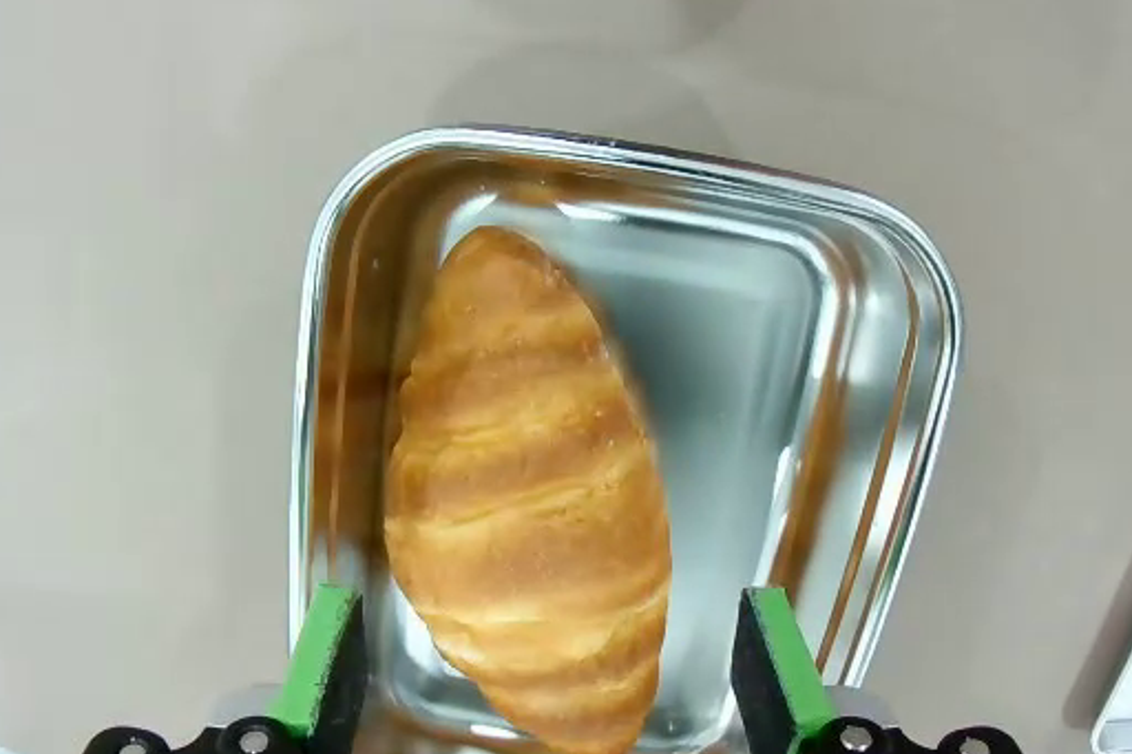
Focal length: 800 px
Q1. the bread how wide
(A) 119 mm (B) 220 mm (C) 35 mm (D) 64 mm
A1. D

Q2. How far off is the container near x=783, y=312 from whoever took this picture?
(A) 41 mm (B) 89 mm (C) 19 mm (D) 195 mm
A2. D

